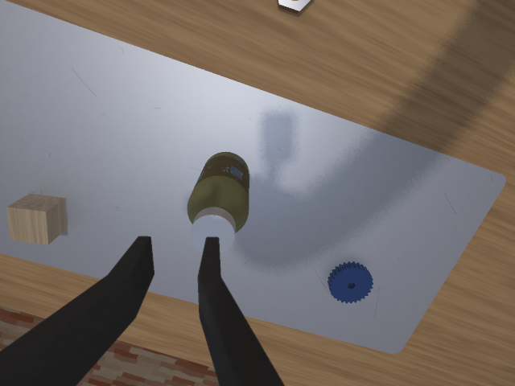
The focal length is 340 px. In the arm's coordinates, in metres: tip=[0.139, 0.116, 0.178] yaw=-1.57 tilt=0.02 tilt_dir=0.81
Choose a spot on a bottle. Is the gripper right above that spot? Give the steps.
Bottle: pixel (220, 200)
Where the gripper would land: (227, 130)
Offset right in the picture ≈ 0.002 m
Offset up in the picture ≈ -0.030 m
Picture right, in the arm's axes = (cos(yaw), sin(yaw)) = (cos(-1.57), sin(-1.57)) = (0.001, -1.000)
Picture up, in the arm's axes = (-sin(yaw), cos(yaw)) = (1.000, 0.001)
Move = offset right × picture right + offset up × picture up = 0.002 × (0.001, -1.000) + (-0.030) × (1.000, 0.001) = (-0.030, -0.002) m
Target = tip + move = (0.139, 0.116) + (-0.030, -0.002) = (0.109, 0.114) m
Distance to move = √((-0.030)² + (-0.002)²) = 0.030 m
Lined up (within 0.02 m)? 0.030 ≥ 0.02, so no
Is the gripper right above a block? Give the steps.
Block: pixel (37, 219)
Where the gripper would land: (227, 130)
Offset right in the picture ≈ -0.182 m
Offset up in the picture ≈ -0.086 m
Picture right, in the arm's axes = (cos(yaw), sin(yaw)) = (cos(-1.57), sin(-1.57)) = (0.001, -1.000)
Picture up, in the arm's axes = (-sin(yaw), cos(yaw)) = (1.000, 0.001)
Move = offset right × picture right + offset up × picture up = -0.182 × (0.001, -1.000) + (-0.086) × (1.000, 0.001) = (-0.086, 0.182) m
Target = tip + move = (0.139, 0.116) + (-0.086, 0.182) = (0.053, 0.298) m
Distance to move = √((-0.086)² + 0.182²) = 0.201 m
Lined up (within 0.02 m)? 0.201 ≥ 0.02, so no
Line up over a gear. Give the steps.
Gear: pixel (350, 282)
Where the gripper would land: (227, 130)
Offset right in the picture ≈ 0.144 m
Offset up in the picture ≈ -0.170 m
Picture right, in the arm's axes = (cos(yaw), sin(yaw)) = (cos(-1.57), sin(-1.57)) = (0.001, -1.000)
Picture up, in the arm's axes = (-sin(yaw), cos(yaw)) = (1.000, 0.001)
Move = offset right × picture right + offset up × picture up = 0.144 × (0.001, -1.000) + (-0.170) × (1.000, 0.001) = (-0.170, -0.144) m
Target = tip + move = (0.139, 0.116) + (-0.170, -0.144) = (-0.031, -0.028) m
Distance to move = √((-0.170)² + (-0.144)²) = 0.223 m
Already lined up (within 0.02 m)? 0.223 ≥ 0.02, so no
